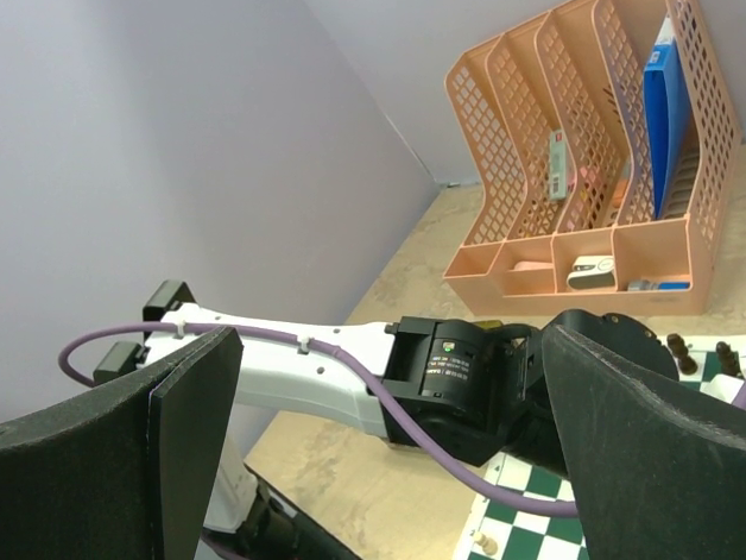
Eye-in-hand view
My fingers vs the board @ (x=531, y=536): how far apart, left to right? Right 5.3 inches
how much further forward from the jaw tips to the board 1.5 inches
